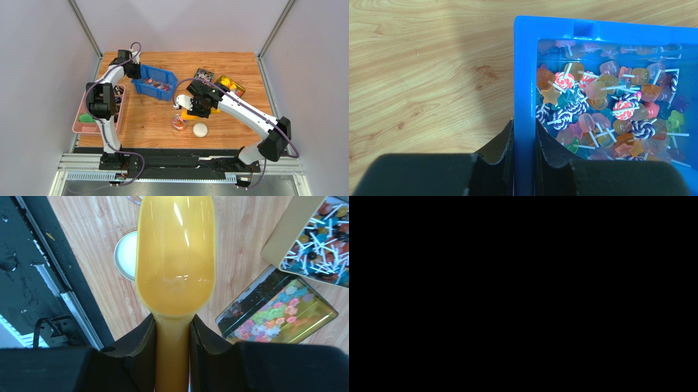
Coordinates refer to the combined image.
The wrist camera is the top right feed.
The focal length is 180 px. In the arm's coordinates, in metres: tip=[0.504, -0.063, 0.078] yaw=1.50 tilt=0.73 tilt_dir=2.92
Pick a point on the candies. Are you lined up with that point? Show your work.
Candies: pixel (603, 106)
Going straight down, the gripper lands at: (518, 107)
Gap right in the picture ~ 0.099 m
Gap up in the picture ~ 0.003 m
Picture right, in the arm's axes = (cos(yaw), sin(yaw)) = (cos(1.50), sin(1.50)) = (0.071, 0.997)
Picture up, in the arm's axes = (-sin(yaw), cos(yaw)) = (-0.997, 0.071)
Move = gap right * picture right + gap up * picture up = 0.099 * (0.071, 0.997) + 0.003 * (-0.997, 0.071) = (0.004, 0.099) m
New position = tip + move = (0.504, -0.063) + (0.004, 0.099) = (0.508, 0.036) m
Length of the move = sqrt(0.004**2 + 0.099**2) = 0.099 m
Lined up (within 0.02 m)? 0.099 >= 0.02, so no
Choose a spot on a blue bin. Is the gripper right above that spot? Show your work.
Blue bin: pixel (603, 30)
Going straight down, the gripper lands at: (518, 107)
Gap right in the picture ~ 0.041 m
Gap up in the picture ~ 0.066 m
Picture right, in the arm's axes = (cos(yaw), sin(yaw)) = (cos(1.50), sin(1.50)) = (0.071, 0.997)
Picture up, in the arm's axes = (-sin(yaw), cos(yaw)) = (-0.997, 0.071)
Move = gap right * picture right + gap up * picture up = 0.041 * (0.071, 0.997) + 0.066 * (-0.997, 0.071) = (-0.063, 0.046) m
New position = tip + move = (0.504, -0.063) + (-0.063, 0.046) = (0.441, -0.017) m
Length of the move = sqrt((-0.063)**2 + 0.046**2) = 0.078 m
Lined up (within 0.02 m)? 0.078 >= 0.02, so no
